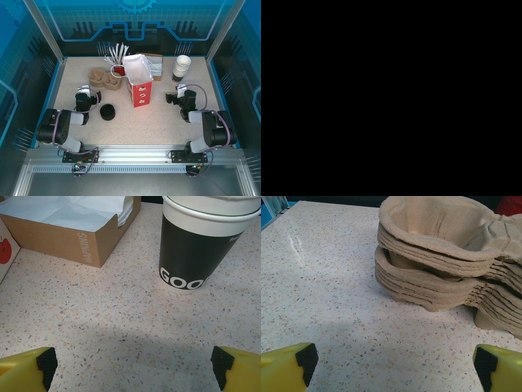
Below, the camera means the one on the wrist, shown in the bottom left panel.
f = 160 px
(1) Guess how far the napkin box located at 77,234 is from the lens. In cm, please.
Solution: Around 20.5cm.
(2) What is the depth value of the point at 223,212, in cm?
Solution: Around 11.1cm.
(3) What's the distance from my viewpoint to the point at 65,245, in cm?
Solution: Around 22.5cm.
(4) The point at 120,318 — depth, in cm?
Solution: Around 18.8cm.
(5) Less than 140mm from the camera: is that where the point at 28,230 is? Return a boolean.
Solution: False
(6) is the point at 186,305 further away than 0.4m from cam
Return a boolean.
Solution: False
